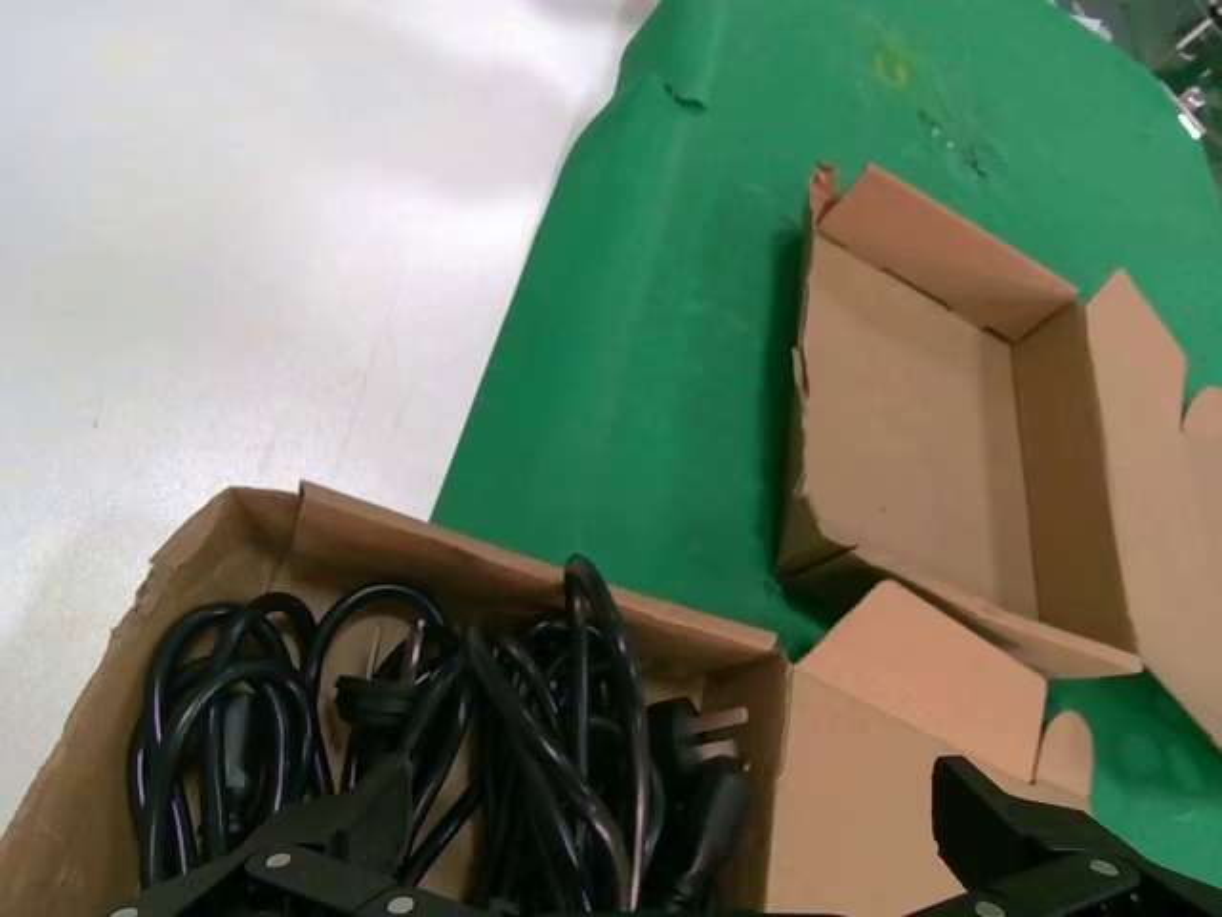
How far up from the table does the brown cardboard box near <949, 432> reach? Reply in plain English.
The brown cardboard box near <949, 432> stands 6 cm high.

